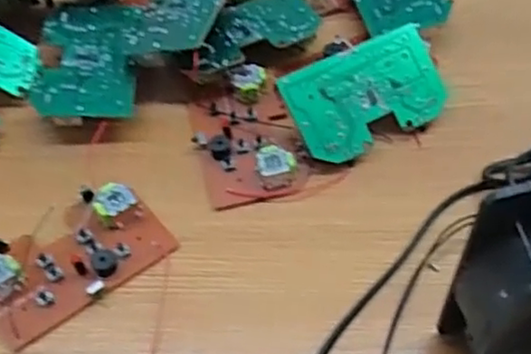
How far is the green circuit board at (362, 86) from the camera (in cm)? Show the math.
Opposite edges: (294, 127), (436, 64)
Physical span ~ 8.8 cm
Apparent span = sqrt((436 - 294)**2 + (127 - 64)**2) = 155 px
Focal length ~ 660 px
Distance from the camera = focal length * physical span / apparent span = 660 * 8.8 / 155 = 37.5 cm
